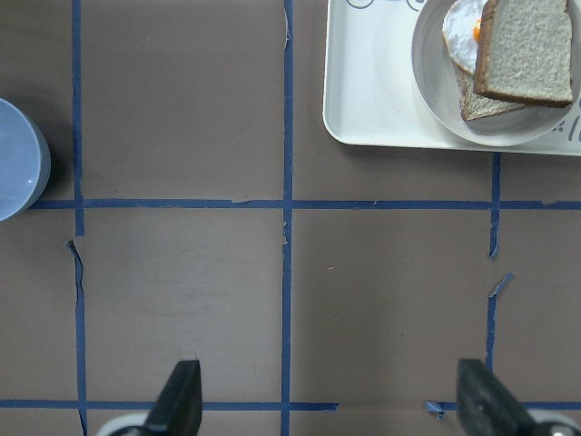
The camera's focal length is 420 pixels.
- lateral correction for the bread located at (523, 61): right
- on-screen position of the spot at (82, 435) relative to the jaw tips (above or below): below
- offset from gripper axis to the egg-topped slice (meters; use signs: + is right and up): (0.168, 0.230)
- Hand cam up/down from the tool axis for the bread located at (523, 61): up
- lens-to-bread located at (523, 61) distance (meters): 0.432
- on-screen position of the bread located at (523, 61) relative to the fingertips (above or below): above
